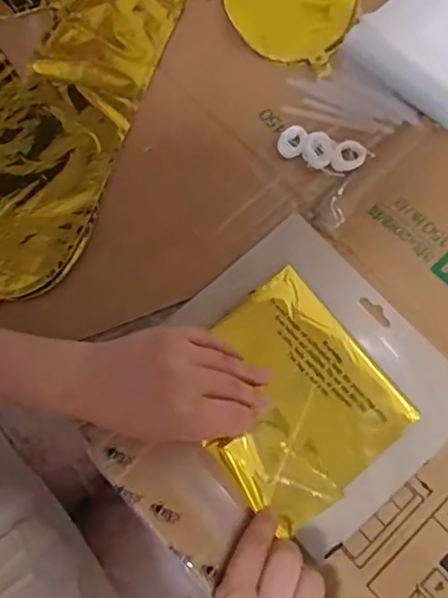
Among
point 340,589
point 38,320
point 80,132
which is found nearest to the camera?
point 340,589

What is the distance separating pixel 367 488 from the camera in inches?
15.98

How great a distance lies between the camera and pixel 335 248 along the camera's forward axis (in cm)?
45.1

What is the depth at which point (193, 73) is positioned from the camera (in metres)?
0.505

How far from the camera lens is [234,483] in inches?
16.03

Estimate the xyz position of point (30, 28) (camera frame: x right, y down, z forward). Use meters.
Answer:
(-0.176, -0.247, 0.517)

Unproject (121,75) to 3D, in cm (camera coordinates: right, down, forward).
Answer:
(-8.9, -19.4, 49.8)

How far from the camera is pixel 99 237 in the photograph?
457mm

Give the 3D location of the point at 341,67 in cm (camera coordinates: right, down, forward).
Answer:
(10.1, -20.1, 51.2)

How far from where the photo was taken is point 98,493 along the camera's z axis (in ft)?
1.735

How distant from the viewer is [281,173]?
47.7 centimetres

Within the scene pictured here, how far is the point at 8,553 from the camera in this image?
1.253 ft

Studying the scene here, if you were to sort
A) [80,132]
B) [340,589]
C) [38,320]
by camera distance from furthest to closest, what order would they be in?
1. [80,132]
2. [38,320]
3. [340,589]

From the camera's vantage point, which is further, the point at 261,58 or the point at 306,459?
the point at 261,58

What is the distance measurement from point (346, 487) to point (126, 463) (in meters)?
0.153

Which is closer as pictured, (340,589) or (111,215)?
(340,589)

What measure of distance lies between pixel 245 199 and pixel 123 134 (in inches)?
4.63

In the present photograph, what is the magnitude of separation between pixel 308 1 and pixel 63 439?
0.451 meters

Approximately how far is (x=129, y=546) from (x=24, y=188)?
0.323 m

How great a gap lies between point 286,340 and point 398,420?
0.094m

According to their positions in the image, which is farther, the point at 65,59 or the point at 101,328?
the point at 65,59

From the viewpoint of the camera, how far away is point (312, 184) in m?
0.475

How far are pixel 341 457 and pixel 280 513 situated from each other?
0.056 metres
